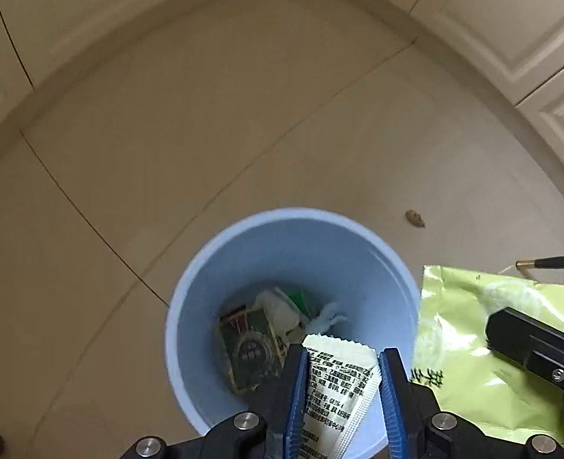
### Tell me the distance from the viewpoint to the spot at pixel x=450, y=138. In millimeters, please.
741

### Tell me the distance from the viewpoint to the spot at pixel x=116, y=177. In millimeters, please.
588

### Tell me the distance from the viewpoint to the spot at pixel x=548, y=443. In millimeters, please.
49

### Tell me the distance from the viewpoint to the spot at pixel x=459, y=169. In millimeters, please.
714

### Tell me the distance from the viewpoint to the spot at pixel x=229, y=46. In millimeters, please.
729

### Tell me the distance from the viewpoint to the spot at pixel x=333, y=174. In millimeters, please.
655

